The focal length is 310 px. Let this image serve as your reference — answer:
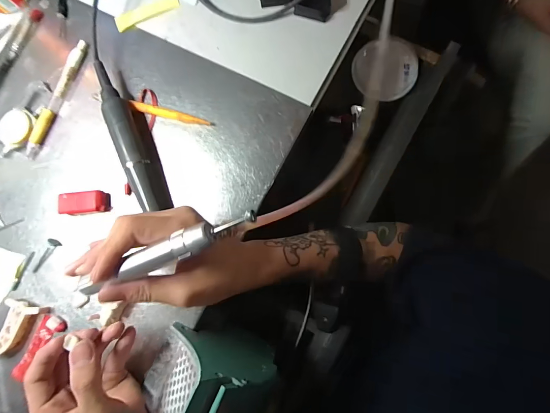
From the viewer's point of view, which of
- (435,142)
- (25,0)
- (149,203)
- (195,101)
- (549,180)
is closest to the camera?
(149,203)

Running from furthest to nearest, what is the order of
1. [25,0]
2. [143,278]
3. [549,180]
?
[549,180] → [25,0] → [143,278]

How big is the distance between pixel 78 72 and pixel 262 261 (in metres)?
0.300

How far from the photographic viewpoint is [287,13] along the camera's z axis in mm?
332

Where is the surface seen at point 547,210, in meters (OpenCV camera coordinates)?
(1.110, 0.015, 1.258)

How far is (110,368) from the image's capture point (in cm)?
27.6

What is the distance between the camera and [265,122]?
1.060 feet

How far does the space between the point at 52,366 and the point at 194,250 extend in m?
0.161

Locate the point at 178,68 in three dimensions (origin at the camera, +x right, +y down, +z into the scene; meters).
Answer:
(-0.106, -0.151, 0.344)

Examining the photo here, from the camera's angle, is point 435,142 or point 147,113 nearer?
point 147,113

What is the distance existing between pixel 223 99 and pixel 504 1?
0.552 meters

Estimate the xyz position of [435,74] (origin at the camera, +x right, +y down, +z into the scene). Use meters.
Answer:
(0.210, -0.173, 0.406)

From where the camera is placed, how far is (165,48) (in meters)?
0.350

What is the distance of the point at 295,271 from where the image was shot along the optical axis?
28.5 centimetres

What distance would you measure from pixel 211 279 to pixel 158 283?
0.038 metres

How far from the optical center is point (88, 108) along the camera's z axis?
13.78 inches

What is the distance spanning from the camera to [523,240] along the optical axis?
4.290 ft

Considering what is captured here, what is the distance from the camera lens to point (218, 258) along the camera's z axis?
23.9cm

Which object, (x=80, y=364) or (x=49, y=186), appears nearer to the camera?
(x=80, y=364)

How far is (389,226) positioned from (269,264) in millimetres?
154

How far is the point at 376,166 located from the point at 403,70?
0.135 metres

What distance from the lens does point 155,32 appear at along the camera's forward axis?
35.4cm
